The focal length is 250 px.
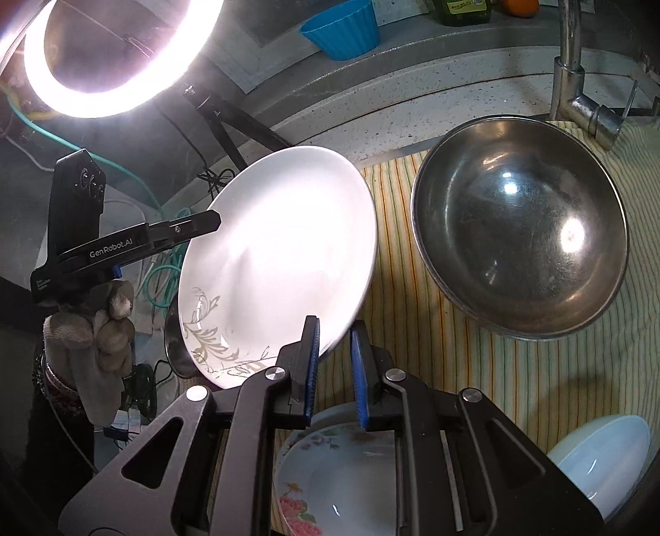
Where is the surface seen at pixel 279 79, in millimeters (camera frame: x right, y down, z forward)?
(-89, -314, 351)

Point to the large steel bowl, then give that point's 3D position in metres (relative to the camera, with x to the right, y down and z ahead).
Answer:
[519, 231], at (0.132, -0.020, 0.141)

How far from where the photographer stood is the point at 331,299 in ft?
0.494

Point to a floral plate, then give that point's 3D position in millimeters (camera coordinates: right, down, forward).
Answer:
(338, 473), at (6, 169, 149)

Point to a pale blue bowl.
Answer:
(606, 457)

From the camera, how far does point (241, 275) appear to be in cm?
20.3

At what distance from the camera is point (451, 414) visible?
0.062 metres

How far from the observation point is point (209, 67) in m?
0.316

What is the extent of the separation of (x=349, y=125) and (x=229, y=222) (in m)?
0.250

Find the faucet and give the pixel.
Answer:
[577,81]

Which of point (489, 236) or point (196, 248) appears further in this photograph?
point (196, 248)

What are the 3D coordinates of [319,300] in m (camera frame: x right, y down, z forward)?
(-0.007, 0.025, 0.159)

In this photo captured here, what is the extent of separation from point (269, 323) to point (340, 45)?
13.66 inches

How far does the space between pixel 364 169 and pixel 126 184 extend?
1.797 feet

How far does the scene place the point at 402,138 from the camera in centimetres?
29.4

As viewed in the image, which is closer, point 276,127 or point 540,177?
point 540,177

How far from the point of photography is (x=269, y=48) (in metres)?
0.321

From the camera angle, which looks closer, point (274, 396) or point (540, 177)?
point (274, 396)

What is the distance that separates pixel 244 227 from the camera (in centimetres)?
21.2

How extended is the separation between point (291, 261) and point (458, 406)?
0.146m

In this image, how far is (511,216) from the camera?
0.475ft
